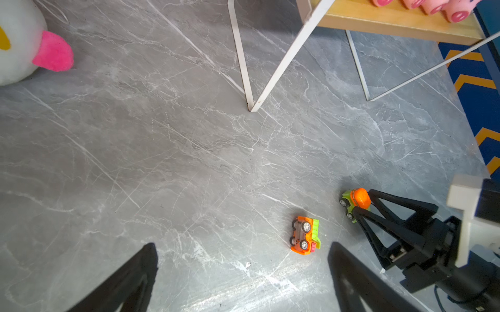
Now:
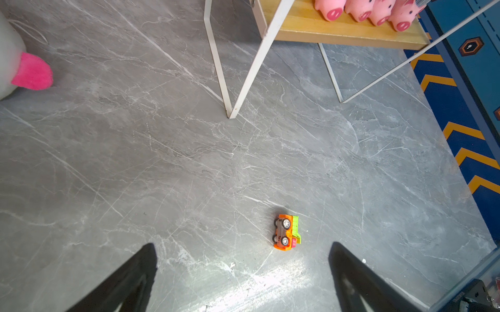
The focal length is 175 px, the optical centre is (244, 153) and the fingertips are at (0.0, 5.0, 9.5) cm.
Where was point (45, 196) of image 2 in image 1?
[64, 182]
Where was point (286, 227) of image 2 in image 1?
[306, 230]
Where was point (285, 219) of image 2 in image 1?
[305, 222]
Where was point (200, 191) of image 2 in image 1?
[218, 186]
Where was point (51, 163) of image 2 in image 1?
[70, 148]
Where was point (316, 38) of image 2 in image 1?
[361, 26]
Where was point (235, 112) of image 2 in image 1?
[257, 105]
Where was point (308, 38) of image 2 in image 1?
[353, 25]
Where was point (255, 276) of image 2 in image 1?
[270, 278]
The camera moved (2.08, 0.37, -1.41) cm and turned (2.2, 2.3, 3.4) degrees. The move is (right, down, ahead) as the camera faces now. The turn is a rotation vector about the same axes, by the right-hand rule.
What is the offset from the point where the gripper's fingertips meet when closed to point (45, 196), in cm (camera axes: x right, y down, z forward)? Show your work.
Match in image 1: (64, 182)
Lens distortion: small
Corrected for the turn = (64, 182) rotated by (-2.2, -2.3, -3.4) degrees = (50, 202)
Parallax in y = 202 − 196 = 6 px, too small to triangulate
Estimated depth ≈ 20.2 cm
Right of the camera ≈ -23.0 cm
Down from the camera ≈ 4.7 cm
Offset = (right, down, depth) − fingertips = (-23.0, 4.7, 20.2) − (0.0, 5.0, 9.5) = (-23.0, -0.3, 10.7) cm
Would the fingertips close on that exact spot? no
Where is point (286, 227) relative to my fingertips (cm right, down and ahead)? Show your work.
Match in image 1: (306, 230)
Lens distortion: small
Corrected for the turn = (306, 230) rotated by (-2.2, -2.3, -3.4) degrees = (304, 233)
Parallax in x = 304 − 286 = 18 px
Pixels from centre = 304 − 244 = 60 px
Depth = (focal length × move right − pixels from centre × move ahead) ÷ parallax = (175 × 2.08 − 60 × (-1.41)) ÷ 18 = (364 − (-84.6)) ÷ 18 = 448.6 ÷ 18 = 24.9 cm
Right of the camera ≈ 6.0 cm
Down from the camera ≈ 9.9 cm
Offset = (right, down, depth) − fingertips = (6.0, 9.9, 24.9) − (0.0, 5.0, 9.5) = (6.0, 4.9, 15.4) cm
Would the fingertips close on that exact spot? no
